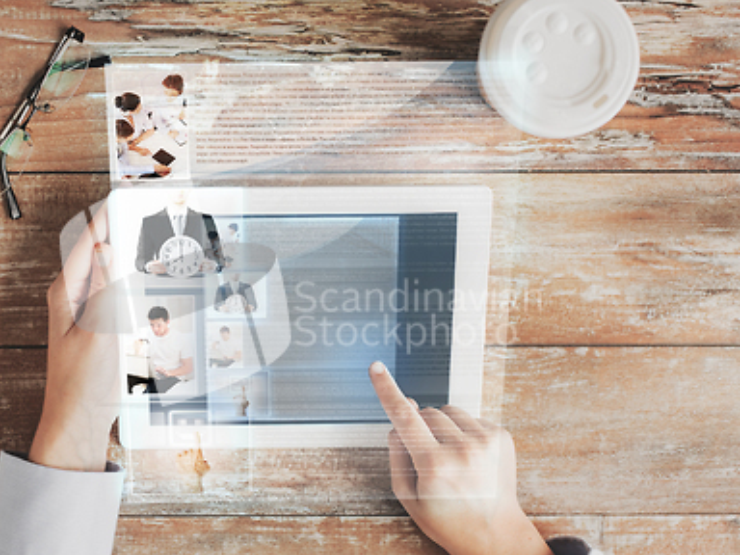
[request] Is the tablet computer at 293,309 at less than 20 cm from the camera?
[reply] no
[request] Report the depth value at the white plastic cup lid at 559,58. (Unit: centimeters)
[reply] 37.0 cm
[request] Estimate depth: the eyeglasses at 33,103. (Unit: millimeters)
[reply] 403 mm
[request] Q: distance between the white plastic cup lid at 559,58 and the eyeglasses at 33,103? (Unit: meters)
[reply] 0.321 m
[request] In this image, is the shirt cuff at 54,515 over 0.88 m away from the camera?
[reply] no
